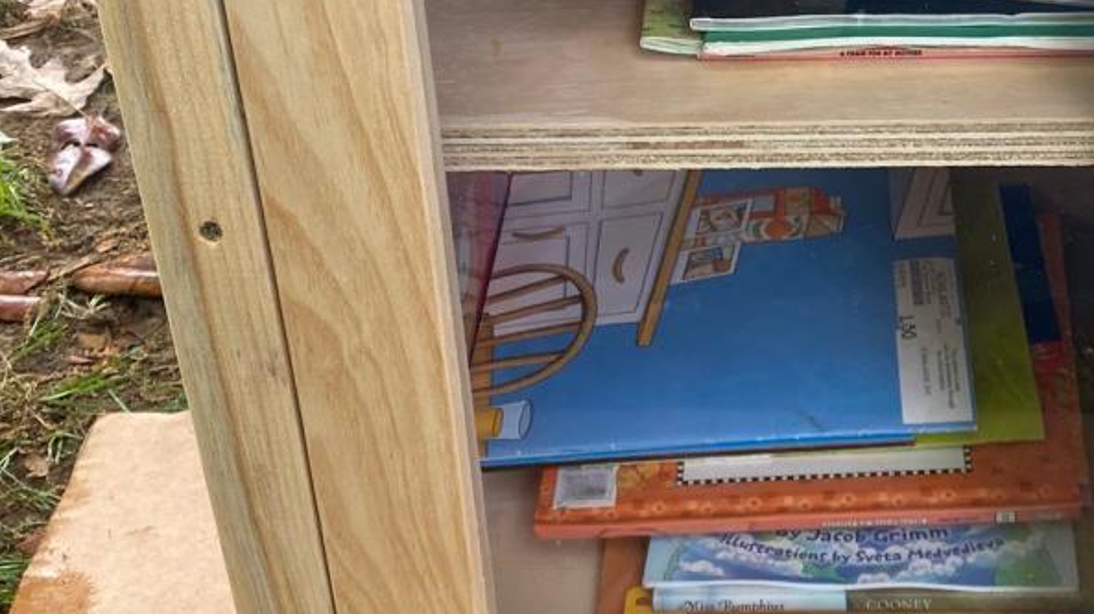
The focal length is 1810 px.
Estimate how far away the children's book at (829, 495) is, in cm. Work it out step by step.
Opposite edges: (539, 478), (1087, 453)
Actual span: about 29.0 cm
Span in the image = sqrt((1087 - 539)^2 + (478 - 453)^2) = 549 px
Depth = focal length * actual span / span in the image = 1810 * 29.0 / 549 = 95.6 cm
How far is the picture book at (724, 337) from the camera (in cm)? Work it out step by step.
Opposite edges: (474, 328), (964, 297)
Actual span: about 27.2 cm
Span in the image = sqrt((964 - 474)^2 + (328 - 297)^2) = 491 px
Depth = focal length * actual span / span in the image = 1810 * 27.2 / 491 = 100.3 cm
